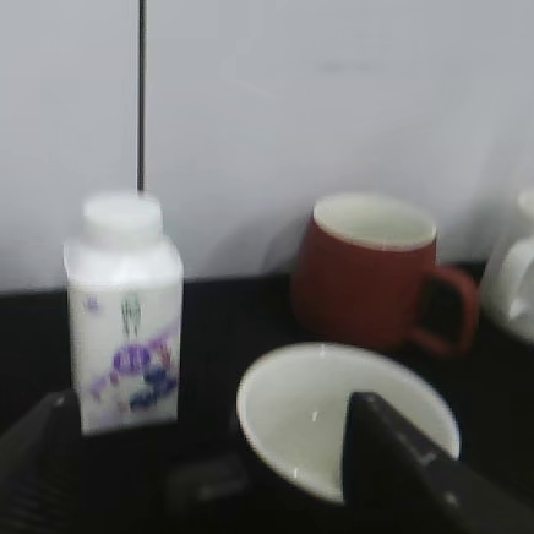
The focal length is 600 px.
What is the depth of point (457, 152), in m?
0.465
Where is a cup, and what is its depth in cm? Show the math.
Pixel: (366, 266)
Edge pixels: (300, 256), (475, 291)
Apparent size = √((475 - 300)² + (291 - 256)²) = 178 px
Actual size ≈ 10.6 cm
Depth = focal length · actual size / apparent size = 600 · 10.6 / 178 = 35.7 cm
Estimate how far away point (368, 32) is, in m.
0.403
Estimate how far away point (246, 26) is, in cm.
38.2
